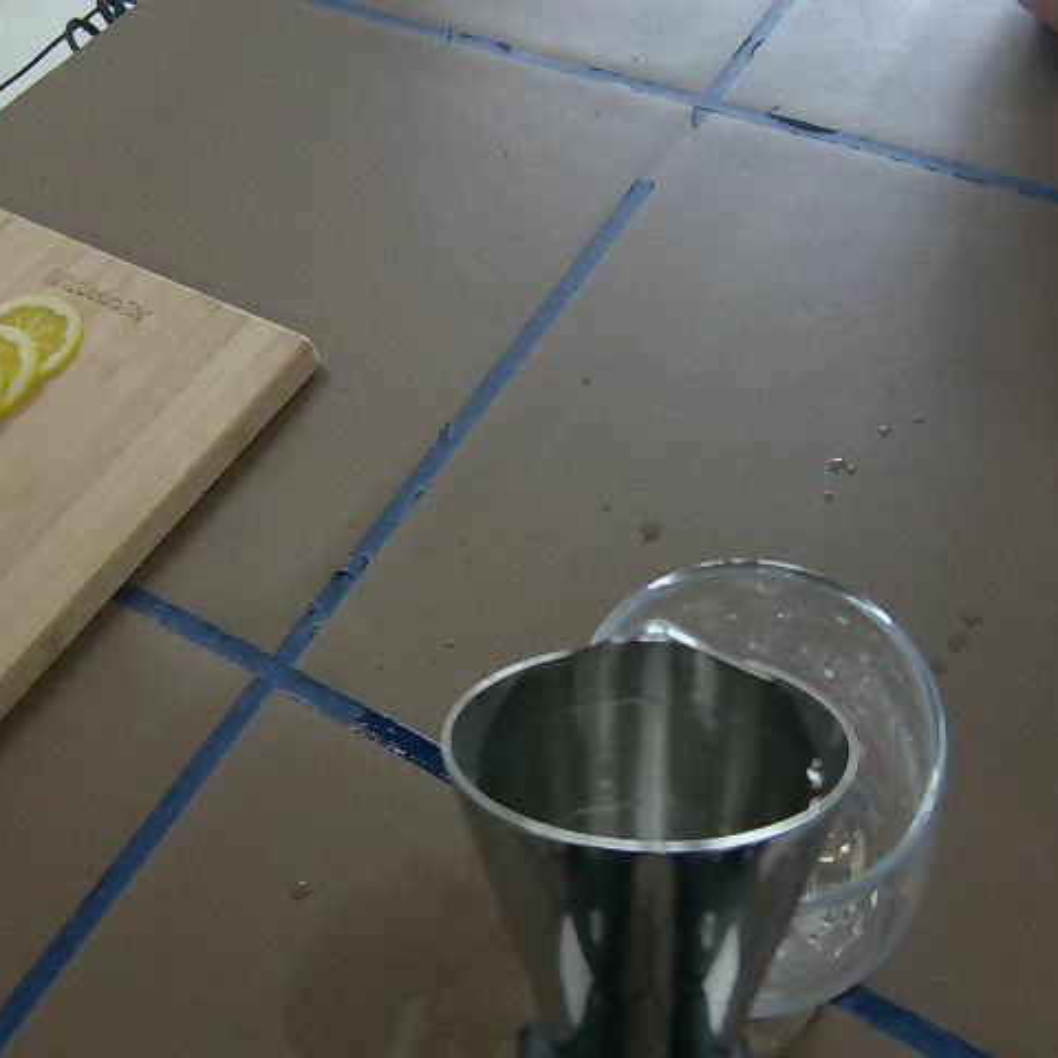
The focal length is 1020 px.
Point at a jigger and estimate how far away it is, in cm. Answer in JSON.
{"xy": [651, 787], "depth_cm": 18.8}
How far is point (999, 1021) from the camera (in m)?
0.318
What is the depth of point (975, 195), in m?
0.514
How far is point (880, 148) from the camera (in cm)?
53.9
